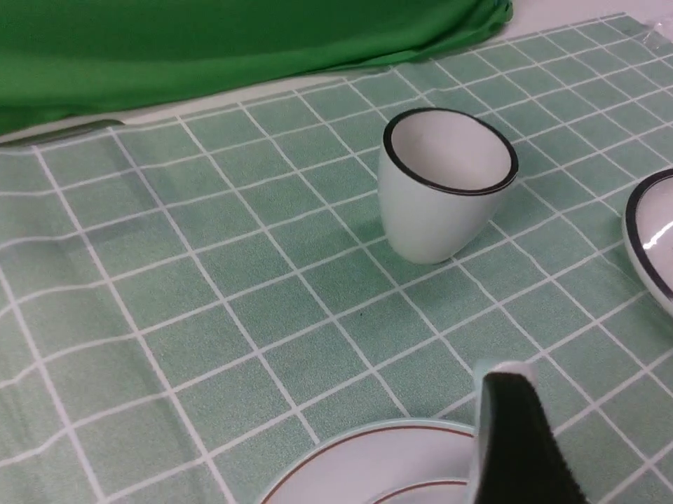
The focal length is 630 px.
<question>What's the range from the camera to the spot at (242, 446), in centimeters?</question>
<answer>About 29.8cm from the camera.</answer>
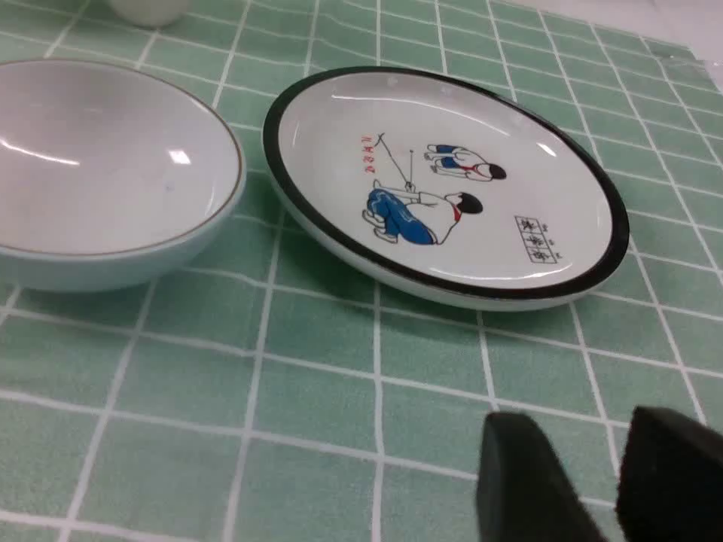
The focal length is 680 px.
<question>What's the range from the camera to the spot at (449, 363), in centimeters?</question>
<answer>About 28.9cm from the camera.</answer>
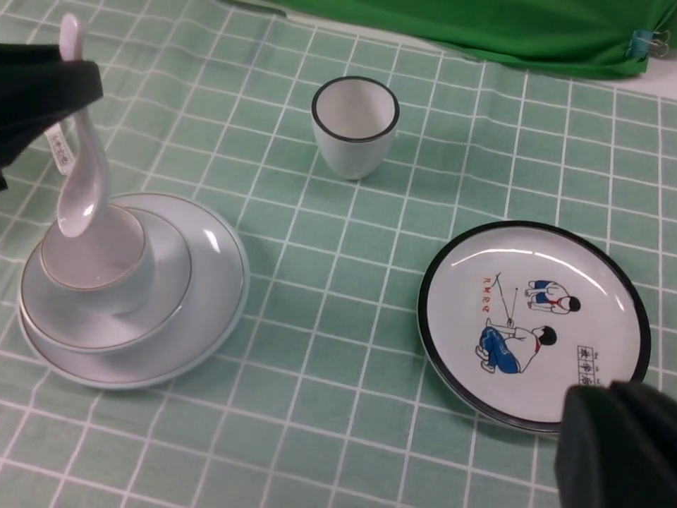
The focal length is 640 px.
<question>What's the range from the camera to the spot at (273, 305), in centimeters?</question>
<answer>About 54.8cm from the camera.</answer>
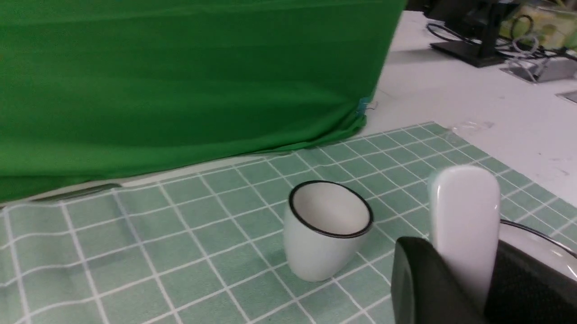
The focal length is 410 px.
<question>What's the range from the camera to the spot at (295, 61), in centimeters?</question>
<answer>About 51.0cm from the camera.</answer>
